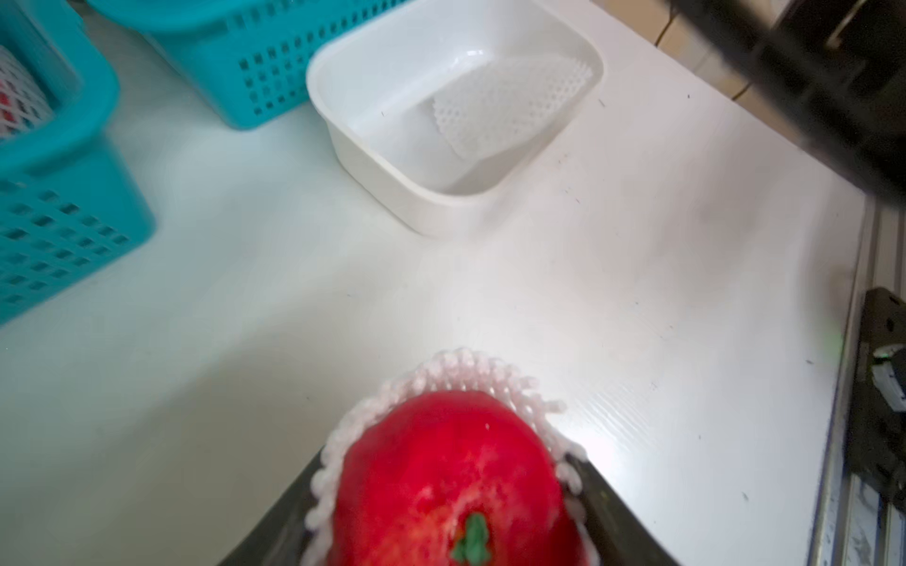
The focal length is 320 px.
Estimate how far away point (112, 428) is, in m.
0.172
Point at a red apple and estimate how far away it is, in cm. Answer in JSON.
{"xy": [451, 494], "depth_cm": 6.6}
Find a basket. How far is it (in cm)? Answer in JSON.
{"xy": [77, 168], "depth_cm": 14.1}
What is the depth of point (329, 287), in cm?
22.3
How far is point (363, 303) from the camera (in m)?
0.223
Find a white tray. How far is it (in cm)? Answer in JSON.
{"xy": [379, 73], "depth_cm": 26.6}
